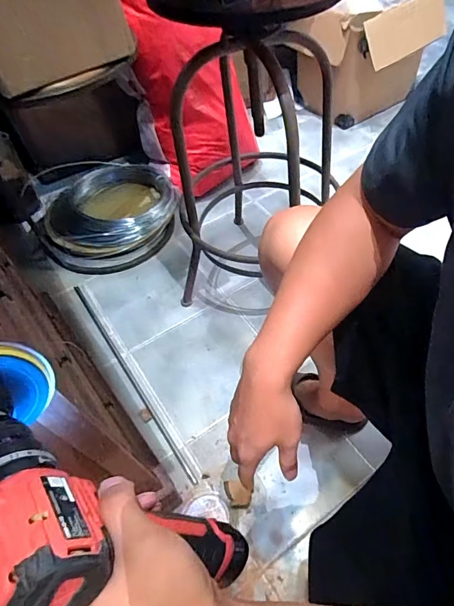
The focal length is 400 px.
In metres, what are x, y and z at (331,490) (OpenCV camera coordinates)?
(0.229, 0.404, 0.795)

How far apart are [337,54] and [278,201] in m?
0.537

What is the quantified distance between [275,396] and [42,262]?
3.709 ft

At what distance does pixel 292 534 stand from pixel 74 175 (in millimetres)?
1409

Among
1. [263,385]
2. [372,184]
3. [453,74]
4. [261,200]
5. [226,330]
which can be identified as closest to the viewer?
[453,74]

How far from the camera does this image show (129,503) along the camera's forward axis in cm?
26.2

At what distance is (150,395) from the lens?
0.983 m

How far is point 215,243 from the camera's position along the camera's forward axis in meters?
1.284

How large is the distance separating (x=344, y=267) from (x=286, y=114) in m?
0.385

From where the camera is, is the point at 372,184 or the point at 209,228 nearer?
the point at 372,184

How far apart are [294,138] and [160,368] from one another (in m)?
0.622

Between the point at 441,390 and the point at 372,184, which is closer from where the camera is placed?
the point at 441,390

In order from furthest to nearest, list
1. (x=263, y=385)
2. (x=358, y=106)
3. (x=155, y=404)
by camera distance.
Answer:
(x=358, y=106) > (x=155, y=404) > (x=263, y=385)

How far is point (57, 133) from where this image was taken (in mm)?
1481

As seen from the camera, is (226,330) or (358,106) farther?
(358,106)

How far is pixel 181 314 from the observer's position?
1.138m

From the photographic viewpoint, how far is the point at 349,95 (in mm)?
1534

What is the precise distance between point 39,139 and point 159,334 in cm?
83.8

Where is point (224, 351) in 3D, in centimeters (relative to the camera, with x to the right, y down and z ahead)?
(1.0, 13.7, 105.4)

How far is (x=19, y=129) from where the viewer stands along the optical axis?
142.5cm

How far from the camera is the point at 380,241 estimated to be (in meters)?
0.413

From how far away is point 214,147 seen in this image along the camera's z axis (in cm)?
136.1

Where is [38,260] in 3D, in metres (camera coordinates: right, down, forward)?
(-0.552, -0.119, 1.348)
